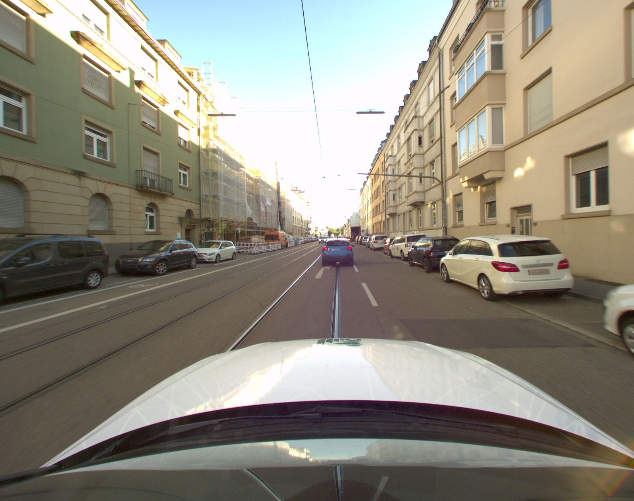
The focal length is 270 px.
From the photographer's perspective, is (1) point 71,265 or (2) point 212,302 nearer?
(2) point 212,302

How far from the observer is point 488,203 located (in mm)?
13658

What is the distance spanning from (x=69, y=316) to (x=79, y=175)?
10697 mm

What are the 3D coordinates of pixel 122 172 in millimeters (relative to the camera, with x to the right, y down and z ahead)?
(-11070, -4483, 16183)

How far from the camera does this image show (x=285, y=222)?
53229 millimetres

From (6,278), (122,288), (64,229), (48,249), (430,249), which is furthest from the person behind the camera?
(64,229)

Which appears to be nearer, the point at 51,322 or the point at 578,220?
the point at 51,322

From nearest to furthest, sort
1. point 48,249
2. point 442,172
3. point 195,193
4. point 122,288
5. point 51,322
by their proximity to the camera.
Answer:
point 51,322 < point 48,249 < point 122,288 < point 442,172 < point 195,193

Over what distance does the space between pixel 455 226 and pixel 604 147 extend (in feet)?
32.1

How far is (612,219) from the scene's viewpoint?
6.92 m

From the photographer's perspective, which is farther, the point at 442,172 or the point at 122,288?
the point at 442,172

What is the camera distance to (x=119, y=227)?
16012 mm

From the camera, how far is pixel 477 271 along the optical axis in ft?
22.0

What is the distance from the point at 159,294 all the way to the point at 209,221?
21.2 m

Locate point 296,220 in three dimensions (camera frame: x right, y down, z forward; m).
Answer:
(-5.55, -8.75, 79.97)

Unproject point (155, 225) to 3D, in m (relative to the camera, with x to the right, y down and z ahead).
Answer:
(-11.01, -1.77, 19.39)

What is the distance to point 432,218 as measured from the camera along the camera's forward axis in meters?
21.6

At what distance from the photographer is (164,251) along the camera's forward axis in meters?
13.7

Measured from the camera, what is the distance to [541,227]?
9.53 metres

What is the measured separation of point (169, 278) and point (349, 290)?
786 cm

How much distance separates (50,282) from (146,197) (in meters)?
10.9

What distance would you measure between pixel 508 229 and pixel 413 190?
12892 mm

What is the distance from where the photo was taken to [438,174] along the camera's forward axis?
19.7 m
